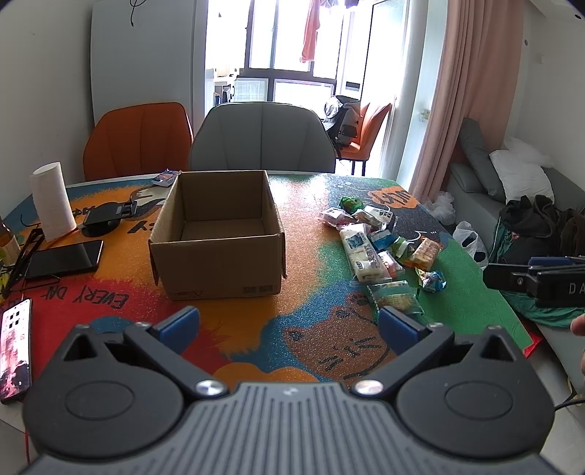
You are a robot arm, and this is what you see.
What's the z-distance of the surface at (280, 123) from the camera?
83.7 centimetres.
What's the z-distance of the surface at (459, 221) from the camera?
177.2 centimetres.
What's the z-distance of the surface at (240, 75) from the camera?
270.2 centimetres.
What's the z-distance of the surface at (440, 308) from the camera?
36.2 centimetres.
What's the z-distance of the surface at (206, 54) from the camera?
83.3 centimetres.
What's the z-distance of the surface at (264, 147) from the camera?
85.8 centimetres.
